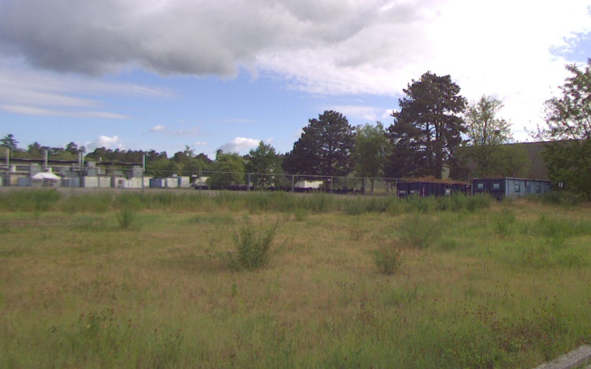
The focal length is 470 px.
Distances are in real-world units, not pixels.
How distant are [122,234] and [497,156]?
2515 inches

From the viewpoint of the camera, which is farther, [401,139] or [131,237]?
[401,139]

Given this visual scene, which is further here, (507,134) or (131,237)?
(507,134)

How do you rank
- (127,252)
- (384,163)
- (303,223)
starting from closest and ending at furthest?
(127,252)
(303,223)
(384,163)

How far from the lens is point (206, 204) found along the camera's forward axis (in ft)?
74.6

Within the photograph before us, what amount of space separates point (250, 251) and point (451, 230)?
6.93 meters

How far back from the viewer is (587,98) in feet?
100

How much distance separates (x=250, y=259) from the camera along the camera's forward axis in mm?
8451

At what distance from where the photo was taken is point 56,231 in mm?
13215

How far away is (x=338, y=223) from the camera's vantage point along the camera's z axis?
51.5ft

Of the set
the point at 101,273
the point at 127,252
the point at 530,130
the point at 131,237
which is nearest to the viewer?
the point at 101,273

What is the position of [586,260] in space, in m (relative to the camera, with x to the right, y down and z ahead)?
(5.42, 1.36, 8.18)

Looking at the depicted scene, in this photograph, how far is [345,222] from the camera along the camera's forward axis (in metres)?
16.3

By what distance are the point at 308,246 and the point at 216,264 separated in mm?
2575

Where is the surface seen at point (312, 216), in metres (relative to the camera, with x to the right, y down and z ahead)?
(0.68, 1.20, 18.04)

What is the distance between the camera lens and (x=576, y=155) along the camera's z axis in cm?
2883

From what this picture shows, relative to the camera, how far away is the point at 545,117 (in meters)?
33.2

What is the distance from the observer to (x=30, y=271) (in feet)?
26.3

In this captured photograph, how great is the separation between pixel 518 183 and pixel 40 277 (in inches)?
1133

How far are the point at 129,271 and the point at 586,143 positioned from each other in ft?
97.0

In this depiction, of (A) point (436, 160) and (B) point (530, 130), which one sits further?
(A) point (436, 160)

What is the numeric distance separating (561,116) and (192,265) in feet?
99.5

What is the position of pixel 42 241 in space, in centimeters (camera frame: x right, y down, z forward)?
(-577, 126, 1156)
